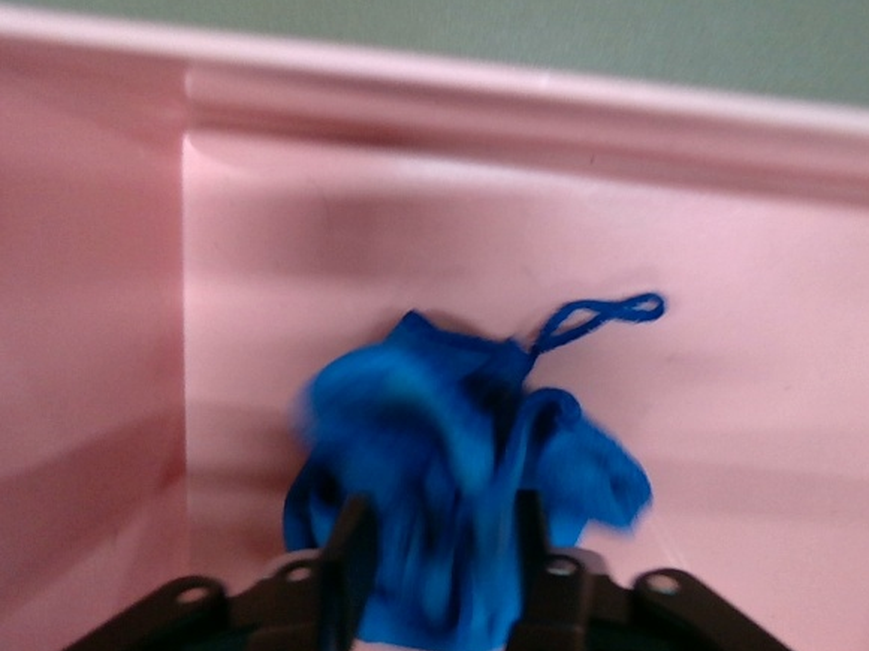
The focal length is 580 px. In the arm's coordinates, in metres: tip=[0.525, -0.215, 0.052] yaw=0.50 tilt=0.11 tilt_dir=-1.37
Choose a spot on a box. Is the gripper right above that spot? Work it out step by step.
Box: pixel (228, 207)
Spot straight below the gripper: (446, 504)
Error right in the image ~ -0.076 m
Error up in the image ~ 0.087 m
Image right, in the arm's axes = (cos(yaw), sin(yaw)) = (cos(0.50), sin(0.50)) = (0.878, 0.479)
Image up, in the arm's axes = (-sin(yaw), cos(yaw)) = (-0.479, 0.878)
Move = error right * image right + error up * image up = -0.076 * (0.878, 0.479) + 0.087 * (-0.479, 0.878) = (-0.108, 0.040) m
Target = tip + move = (0.525, -0.215) + (-0.108, 0.040) = (0.417, -0.175) m
Length of the move = sqrt((-0.108)**2 + 0.040**2) = 0.115 m
Lined up (within 0.02 m)? 0.115 >= 0.02, so no
